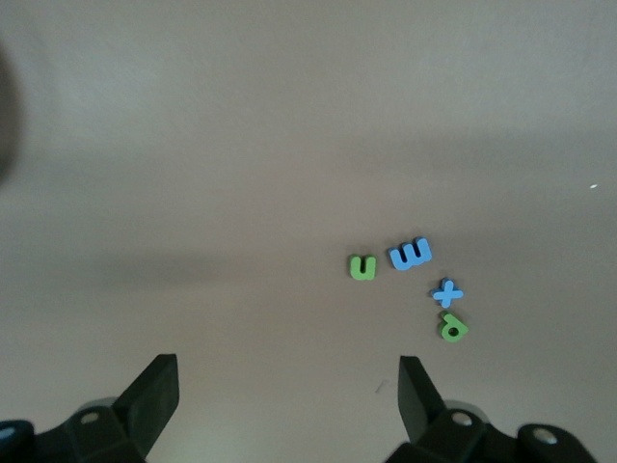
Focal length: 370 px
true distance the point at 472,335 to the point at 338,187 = 21.7 centimetres
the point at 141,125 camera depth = 31.6 centimetres
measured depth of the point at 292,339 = 38.7 centimetres
